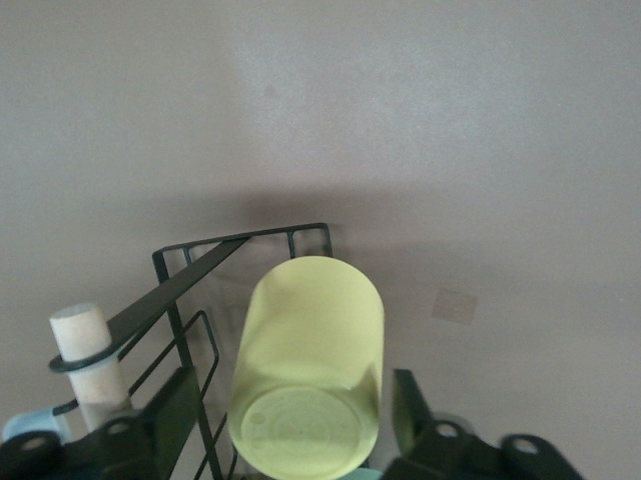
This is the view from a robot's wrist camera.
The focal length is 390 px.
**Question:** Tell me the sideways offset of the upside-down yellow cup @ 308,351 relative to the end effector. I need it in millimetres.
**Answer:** It comes to 5 mm to the right.

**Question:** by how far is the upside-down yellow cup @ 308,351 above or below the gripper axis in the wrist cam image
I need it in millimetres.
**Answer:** Moving 22 mm up aligns it.

